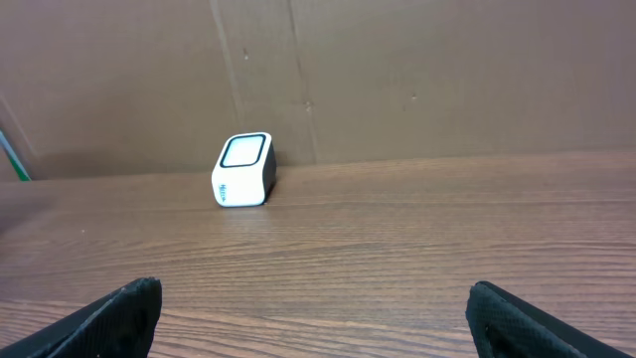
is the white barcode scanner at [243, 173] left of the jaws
yes
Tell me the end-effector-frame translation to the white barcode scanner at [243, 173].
11.7 centimeters left; 13.7 centimeters down; 39.9 centimeters forward
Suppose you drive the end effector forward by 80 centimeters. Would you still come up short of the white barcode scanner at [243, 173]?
no
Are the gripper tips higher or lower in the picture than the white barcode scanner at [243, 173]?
lower
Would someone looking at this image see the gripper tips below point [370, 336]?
no
